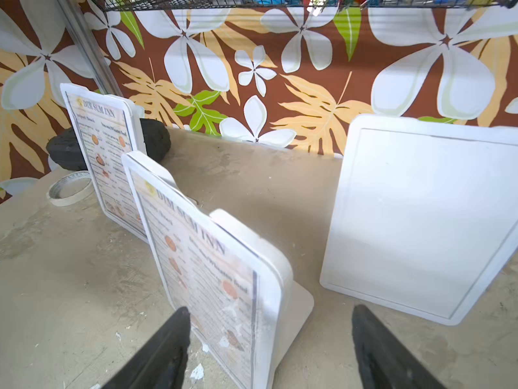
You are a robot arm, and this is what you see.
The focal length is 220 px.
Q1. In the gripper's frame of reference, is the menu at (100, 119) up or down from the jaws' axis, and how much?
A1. 4.0 cm up

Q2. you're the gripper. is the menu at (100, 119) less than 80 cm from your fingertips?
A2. Yes

